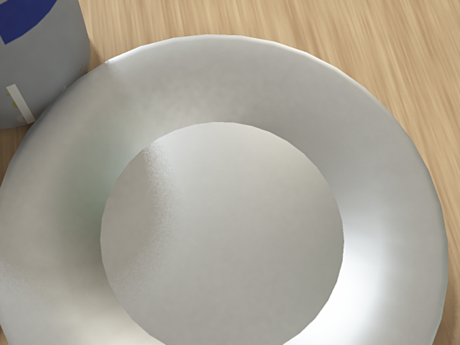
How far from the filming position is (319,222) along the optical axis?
227 millimetres

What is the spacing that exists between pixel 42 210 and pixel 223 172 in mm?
78

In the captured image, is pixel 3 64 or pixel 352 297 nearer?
pixel 3 64

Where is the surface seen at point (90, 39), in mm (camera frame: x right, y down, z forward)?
(-70, -67, 258)

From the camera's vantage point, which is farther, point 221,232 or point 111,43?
point 111,43

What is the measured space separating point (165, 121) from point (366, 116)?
9.3cm

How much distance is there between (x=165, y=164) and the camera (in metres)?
0.232

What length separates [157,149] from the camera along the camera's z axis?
234 mm

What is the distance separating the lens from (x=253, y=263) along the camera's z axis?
0.714ft

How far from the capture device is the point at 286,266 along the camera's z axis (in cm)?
21.8

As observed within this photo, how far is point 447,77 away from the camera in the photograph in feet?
0.878

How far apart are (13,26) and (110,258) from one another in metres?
0.097

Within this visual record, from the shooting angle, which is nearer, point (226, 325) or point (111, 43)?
point (226, 325)

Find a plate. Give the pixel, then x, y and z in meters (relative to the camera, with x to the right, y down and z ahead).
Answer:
(219,208), at (-0.005, 0.016, 0.226)

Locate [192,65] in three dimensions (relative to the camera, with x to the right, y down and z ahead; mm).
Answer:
(-18, -51, 241)

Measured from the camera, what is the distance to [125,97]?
0.765ft

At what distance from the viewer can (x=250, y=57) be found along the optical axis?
244 millimetres

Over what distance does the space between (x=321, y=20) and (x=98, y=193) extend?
0.149m
